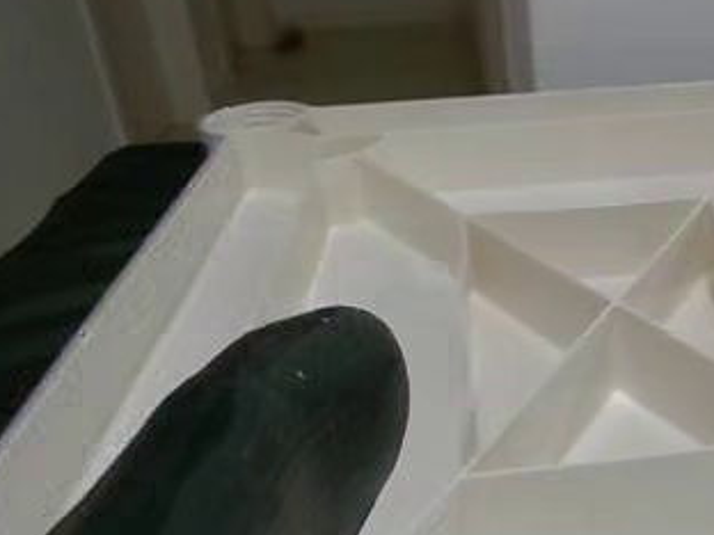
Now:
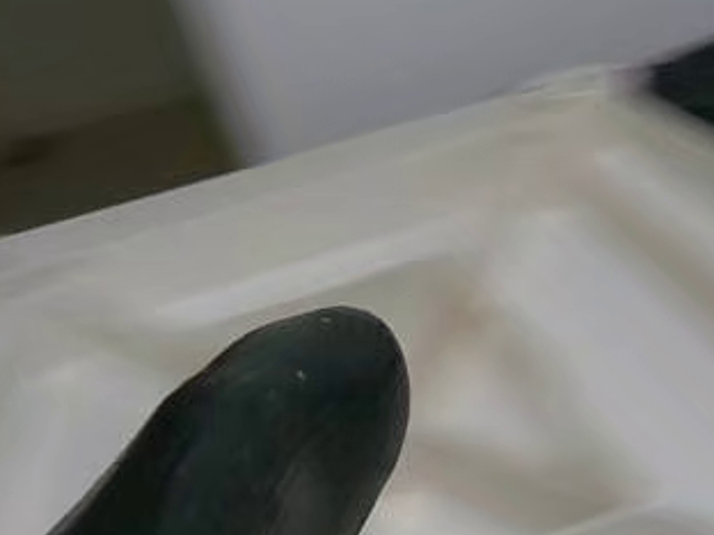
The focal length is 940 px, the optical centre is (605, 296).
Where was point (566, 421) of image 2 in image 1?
out of view
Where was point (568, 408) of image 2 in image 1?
out of view
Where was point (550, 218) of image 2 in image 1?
out of view
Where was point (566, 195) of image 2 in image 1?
out of view
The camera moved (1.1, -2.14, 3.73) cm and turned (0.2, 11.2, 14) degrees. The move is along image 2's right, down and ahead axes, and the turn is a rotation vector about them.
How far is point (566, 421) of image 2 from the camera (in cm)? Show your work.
Match in image 1: out of view, so can't triangulate
Depth by eye ≈ 28.1 cm
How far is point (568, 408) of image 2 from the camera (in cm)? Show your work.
Match in image 1: out of view, so can't triangulate
Depth by eye ≈ 28.9 cm
